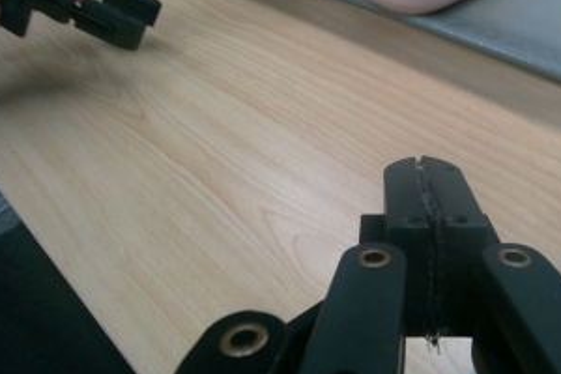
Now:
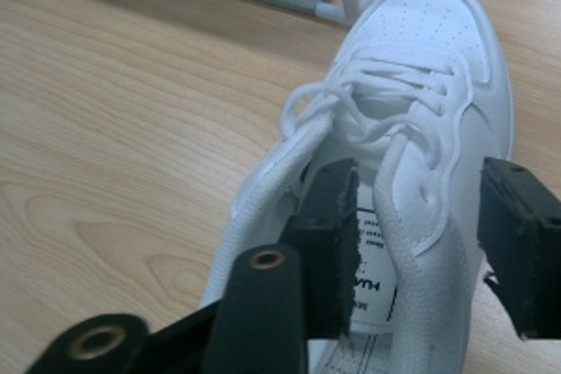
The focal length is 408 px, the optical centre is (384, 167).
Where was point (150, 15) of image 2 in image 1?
[407, 64]
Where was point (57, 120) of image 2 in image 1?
[317, 155]
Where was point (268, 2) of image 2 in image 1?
[538, 73]
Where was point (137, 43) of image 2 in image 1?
[396, 90]
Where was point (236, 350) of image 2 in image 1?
on the gripper
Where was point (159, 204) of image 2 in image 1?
hidden
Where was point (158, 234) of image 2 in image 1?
hidden
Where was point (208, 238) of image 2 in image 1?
hidden
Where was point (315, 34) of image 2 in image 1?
out of view
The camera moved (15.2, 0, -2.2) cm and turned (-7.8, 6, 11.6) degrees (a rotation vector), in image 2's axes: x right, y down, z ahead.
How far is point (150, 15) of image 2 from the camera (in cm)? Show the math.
Same point in image 1: (407, 64)
Lens distortion: small
With the camera's turn undone = (407, 64) rotated by (7.8, -6, -11.6) degrees = (337, 4)
Shift in x = 337 - 150 = 187 px
Pixels from centre = 337 - 384 = -47 px
Depth = (focal length * move right - pixels from centre * move ahead) / shift = (408 * 15.2 - (-47) * (-2.2)) / 187 = (6201.6 - 103.4) / 187 = 6098.2 / 187 = 32.6 cm
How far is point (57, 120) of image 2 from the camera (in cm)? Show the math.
Same point in image 1: (317, 155)
Lens distortion: small
With the camera's turn undone = (317, 155) rotated by (7.8, -6, -11.6) degrees = (265, 117)
Shift in x = 265 - 57 = 208 px
Pixels from centre = 265 - 384 = -119 px
Depth = (focal length * move right - pixels from centre * move ahead) / shift = (408 * 15.2 - (-119) * (-2.2)) / 208 = (6201.6 - 261.8) / 208 = 5939.8 / 208 = 28.6 cm
